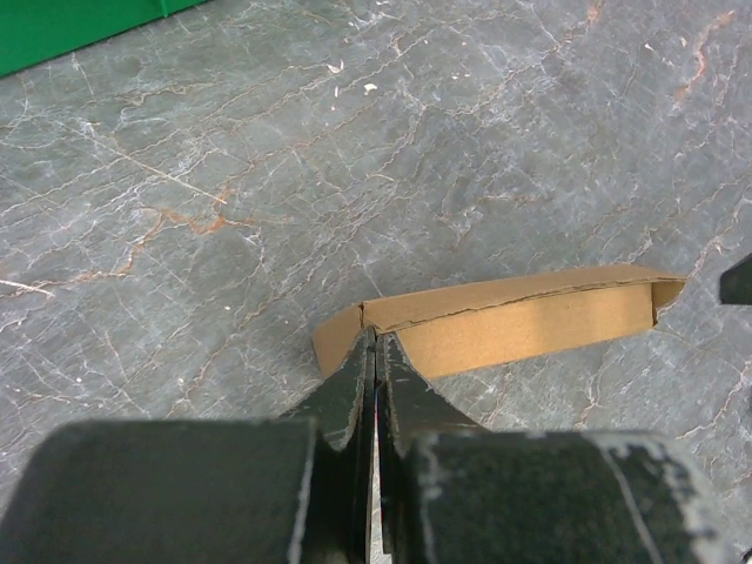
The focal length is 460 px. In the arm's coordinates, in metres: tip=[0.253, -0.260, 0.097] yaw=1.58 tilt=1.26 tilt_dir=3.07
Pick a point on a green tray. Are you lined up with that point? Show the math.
Green tray: at (40, 29)
Spot straight below the gripper: (331, 385)
Error right in the image: about -0.153 m
Error up in the image: about 0.157 m
Image right, in the arm's axes = (cos(yaw), sin(yaw)) = (cos(1.58), sin(1.58)) = (-0.009, 1.000)
Image up, in the arm's axes = (-sin(yaw), cos(yaw)) = (-1.000, -0.009)
Move = error right * image right + error up * image up = -0.153 * (-0.009, 1.000) + 0.157 * (-1.000, -0.009) = (-0.156, -0.154) m
Goal = tip + move = (0.253, -0.260) + (-0.156, -0.154) = (0.097, -0.414) m
Length of the move = sqrt((-0.156)^2 + (-0.154)^2) = 0.219 m
Lined up (within 0.02 m)? 0.219 >= 0.02, so no
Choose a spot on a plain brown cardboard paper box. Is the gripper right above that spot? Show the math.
Plain brown cardboard paper box: at (452, 329)
Spot straight below the gripper: (331, 385)
Error right in the image: about 0.027 m
Error up in the image: about 0.007 m
Image right, in the arm's axes = (cos(yaw), sin(yaw)) = (cos(1.58), sin(1.58)) = (-0.009, 1.000)
Image up, in the arm's axes = (-sin(yaw), cos(yaw)) = (-1.000, -0.009)
Move = error right * image right + error up * image up = 0.027 * (-0.009, 1.000) + 0.007 * (-1.000, -0.009) = (-0.007, 0.027) m
Goal = tip + move = (0.253, -0.260) + (-0.007, 0.027) = (0.246, -0.233) m
Length of the move = sqrt((-0.007)^2 + 0.027^2) = 0.028 m
Lined up (within 0.02 m)? 0.028 >= 0.02, so no
